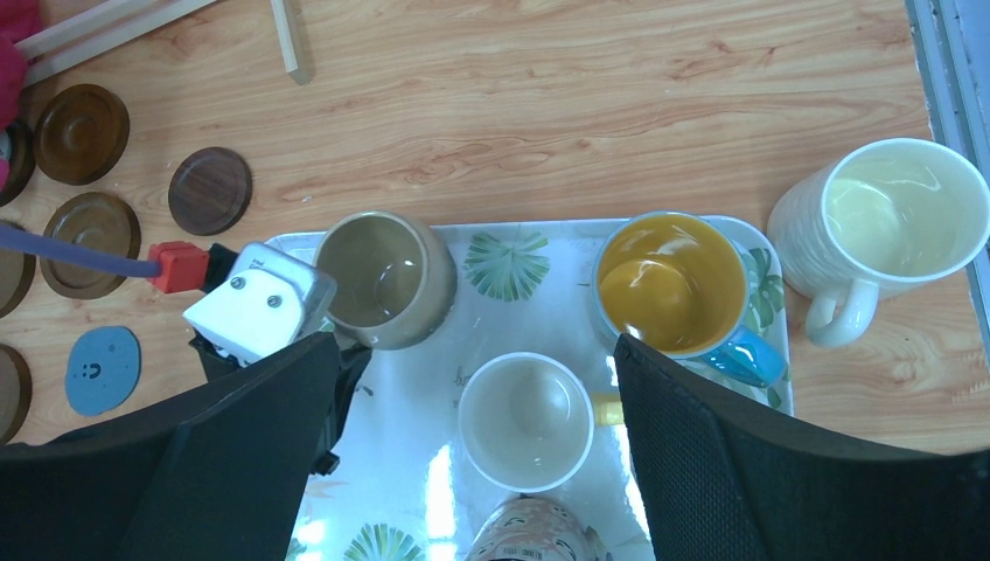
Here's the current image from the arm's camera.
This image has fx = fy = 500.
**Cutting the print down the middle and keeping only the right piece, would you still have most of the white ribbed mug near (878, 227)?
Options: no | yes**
yes

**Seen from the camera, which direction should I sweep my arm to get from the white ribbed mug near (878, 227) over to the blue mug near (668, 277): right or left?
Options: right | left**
left

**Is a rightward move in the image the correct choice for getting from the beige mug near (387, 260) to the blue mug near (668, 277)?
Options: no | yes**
yes

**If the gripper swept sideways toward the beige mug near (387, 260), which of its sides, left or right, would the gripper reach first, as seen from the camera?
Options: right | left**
right

